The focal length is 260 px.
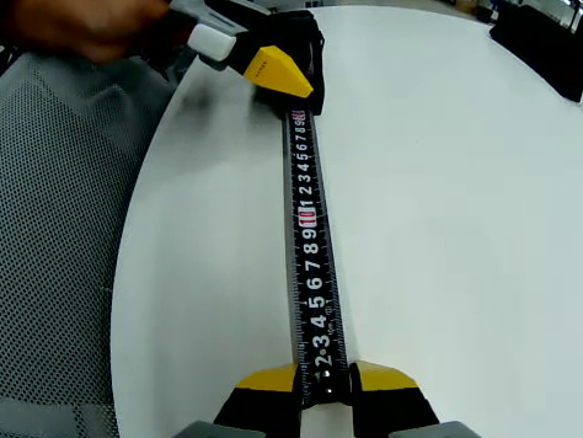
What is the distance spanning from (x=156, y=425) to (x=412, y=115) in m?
0.307

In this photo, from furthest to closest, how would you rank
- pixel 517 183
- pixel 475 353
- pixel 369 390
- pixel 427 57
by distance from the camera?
pixel 427 57
pixel 517 183
pixel 475 353
pixel 369 390

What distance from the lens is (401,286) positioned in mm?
133

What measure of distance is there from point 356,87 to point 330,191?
13.1 centimetres

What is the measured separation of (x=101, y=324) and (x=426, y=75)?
0.395 m

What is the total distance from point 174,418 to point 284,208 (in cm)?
15.4

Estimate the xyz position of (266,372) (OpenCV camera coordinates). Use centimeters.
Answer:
(-1.1, 5.9, 8.9)

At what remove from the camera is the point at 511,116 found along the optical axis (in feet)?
0.634

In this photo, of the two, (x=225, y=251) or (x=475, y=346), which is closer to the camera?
(x=475, y=346)

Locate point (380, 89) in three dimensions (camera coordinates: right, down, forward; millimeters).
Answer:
(84, -131, 225)

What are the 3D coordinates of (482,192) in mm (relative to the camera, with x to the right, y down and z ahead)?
(138, -23, 153)

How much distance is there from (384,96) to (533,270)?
196mm

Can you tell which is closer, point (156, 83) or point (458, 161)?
point (458, 161)

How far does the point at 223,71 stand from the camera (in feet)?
0.952

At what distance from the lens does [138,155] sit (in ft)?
0.812

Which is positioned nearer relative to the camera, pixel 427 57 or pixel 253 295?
pixel 253 295

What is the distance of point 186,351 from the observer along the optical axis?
13.2cm

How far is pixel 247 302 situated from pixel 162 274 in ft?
0.217

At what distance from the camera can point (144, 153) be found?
10.02 inches

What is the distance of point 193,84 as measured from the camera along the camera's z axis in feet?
0.949

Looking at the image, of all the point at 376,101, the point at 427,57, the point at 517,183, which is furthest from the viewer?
the point at 427,57

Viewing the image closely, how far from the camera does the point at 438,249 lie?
0.457 ft

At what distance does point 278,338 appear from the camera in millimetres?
129
